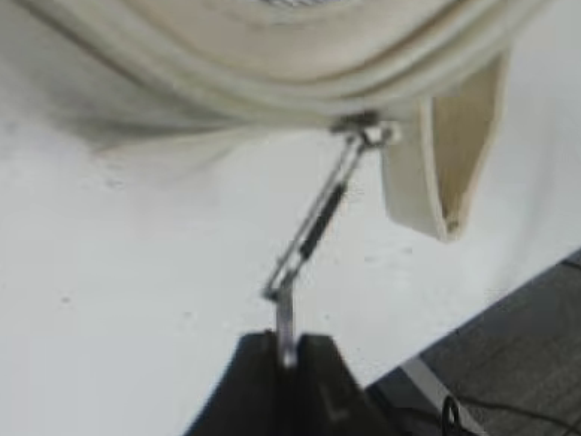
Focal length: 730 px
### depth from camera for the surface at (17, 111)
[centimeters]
22.6 cm

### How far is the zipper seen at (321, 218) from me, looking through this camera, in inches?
10.5 in

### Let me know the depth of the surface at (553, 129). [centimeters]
29.8 cm

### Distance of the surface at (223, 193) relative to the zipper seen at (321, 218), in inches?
1.5 in

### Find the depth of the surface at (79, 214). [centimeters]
23.5 cm

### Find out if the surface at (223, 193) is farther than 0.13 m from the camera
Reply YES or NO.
YES

